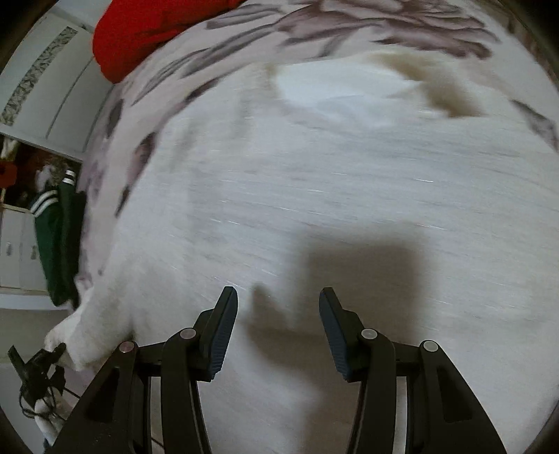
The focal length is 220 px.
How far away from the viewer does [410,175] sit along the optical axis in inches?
4.01

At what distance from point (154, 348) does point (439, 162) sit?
17.0 cm

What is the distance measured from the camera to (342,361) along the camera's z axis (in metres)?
0.068

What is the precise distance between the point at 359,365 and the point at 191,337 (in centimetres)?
6.1

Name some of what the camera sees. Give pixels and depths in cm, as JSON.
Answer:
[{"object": "large white fuzzy garment", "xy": [314, 195], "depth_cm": 12.3}]

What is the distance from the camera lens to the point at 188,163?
172mm

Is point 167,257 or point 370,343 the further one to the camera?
point 167,257

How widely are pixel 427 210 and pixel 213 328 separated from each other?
122mm

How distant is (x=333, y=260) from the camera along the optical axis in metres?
0.117

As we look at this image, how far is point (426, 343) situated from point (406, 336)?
0.043 m

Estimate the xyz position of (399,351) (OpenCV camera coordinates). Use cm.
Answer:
(4.7, 4.4, 6.2)

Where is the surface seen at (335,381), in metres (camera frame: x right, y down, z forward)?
(0.039, 0.092, 0.108)

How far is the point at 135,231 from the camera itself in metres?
0.197

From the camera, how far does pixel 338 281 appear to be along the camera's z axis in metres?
0.116

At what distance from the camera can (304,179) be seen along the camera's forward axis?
4.97 inches

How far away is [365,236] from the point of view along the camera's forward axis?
0.362ft

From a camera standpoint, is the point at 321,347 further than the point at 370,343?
Yes

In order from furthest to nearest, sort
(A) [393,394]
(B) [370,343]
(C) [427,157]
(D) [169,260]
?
(D) [169,260], (C) [427,157], (B) [370,343], (A) [393,394]
